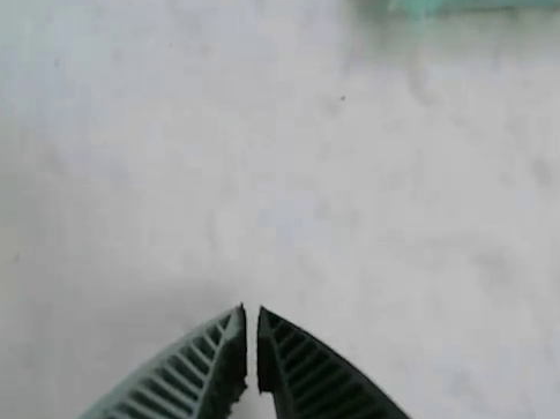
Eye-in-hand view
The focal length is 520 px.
| the surface at (32, 212) observed depth (cm) | 19 |
| Euclidean distance the surface at (61, 52) to the surface at (24, 342) (cm) | 11 |
| the surface at (191, 20) camera depth (cm) | 19 |
| 3D distance between the surface at (4, 195) and the surface at (9, 111) (cm) | 3 |
